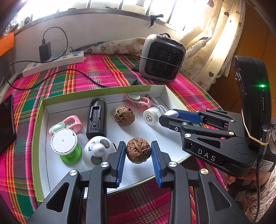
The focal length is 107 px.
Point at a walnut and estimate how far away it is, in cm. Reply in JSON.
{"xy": [138, 149], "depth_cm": 10.7}
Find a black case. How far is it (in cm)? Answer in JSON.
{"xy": [96, 119], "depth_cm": 13.7}
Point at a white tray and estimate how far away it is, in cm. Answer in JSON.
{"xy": [46, 111], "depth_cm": 12.8}
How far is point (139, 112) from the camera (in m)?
0.19
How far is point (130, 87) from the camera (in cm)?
18.4
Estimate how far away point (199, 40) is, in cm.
37.6
